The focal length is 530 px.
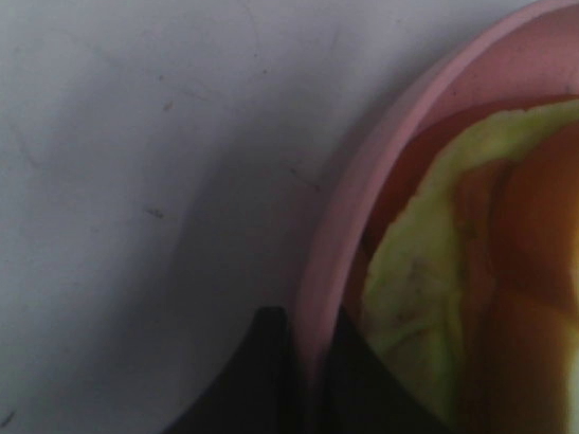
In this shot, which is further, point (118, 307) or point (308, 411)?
point (118, 307)

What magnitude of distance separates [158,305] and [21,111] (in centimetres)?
5.5

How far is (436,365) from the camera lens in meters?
0.123

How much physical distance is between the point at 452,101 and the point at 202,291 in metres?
0.081

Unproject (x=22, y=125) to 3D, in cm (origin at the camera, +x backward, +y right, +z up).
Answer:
(-11.8, -5.9, 2.0)

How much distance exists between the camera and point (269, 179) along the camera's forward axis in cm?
14.5

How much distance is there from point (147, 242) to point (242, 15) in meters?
0.064

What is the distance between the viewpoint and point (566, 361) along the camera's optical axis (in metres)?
0.107

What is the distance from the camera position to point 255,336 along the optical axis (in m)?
0.100

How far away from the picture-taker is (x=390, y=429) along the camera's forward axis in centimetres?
7.1

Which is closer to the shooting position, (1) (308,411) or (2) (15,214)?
(1) (308,411)

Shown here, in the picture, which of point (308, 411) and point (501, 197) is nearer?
point (308, 411)

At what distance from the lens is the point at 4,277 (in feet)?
0.390

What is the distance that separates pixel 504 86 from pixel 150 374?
120mm

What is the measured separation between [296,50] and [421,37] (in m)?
0.044

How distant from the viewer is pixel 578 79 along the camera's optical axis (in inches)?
6.08

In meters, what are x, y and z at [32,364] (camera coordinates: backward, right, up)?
(-0.123, -0.058, -0.033)

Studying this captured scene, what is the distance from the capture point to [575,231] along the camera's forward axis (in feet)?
0.355

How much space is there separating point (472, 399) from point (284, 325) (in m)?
0.051

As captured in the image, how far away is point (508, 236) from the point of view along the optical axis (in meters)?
0.117

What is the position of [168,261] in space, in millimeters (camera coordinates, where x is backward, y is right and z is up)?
(-134, -30, -11)
